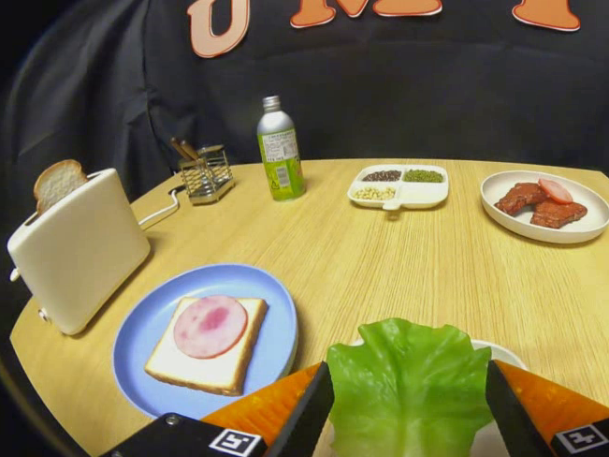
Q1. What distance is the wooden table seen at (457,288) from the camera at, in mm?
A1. About 266 millimeters from the camera.

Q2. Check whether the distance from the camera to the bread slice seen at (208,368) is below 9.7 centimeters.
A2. Nope

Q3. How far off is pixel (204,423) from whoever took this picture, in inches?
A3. It's about 3.1 inches away.

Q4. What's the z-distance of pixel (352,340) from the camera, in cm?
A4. It's 24.4 centimeters away.

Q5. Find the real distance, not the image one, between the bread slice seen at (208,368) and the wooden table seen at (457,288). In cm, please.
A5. I'd say 24.7 centimeters.

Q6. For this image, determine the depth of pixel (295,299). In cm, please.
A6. 30.9 centimeters from the camera.

